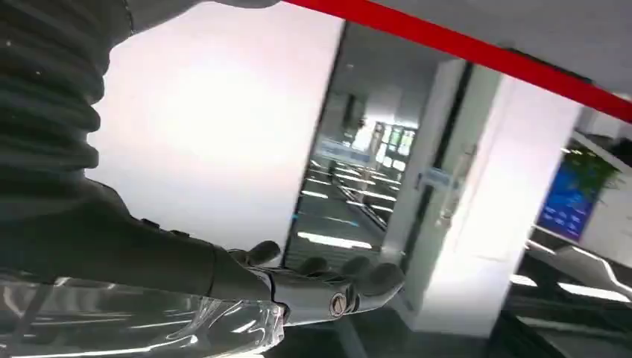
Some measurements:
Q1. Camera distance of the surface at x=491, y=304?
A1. Looks like 125.8in.

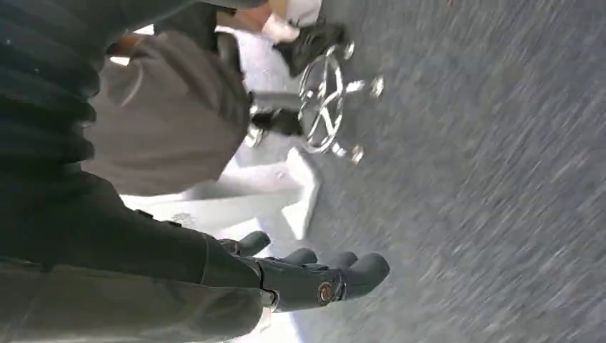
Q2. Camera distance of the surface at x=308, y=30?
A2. Looks like 41.5in.

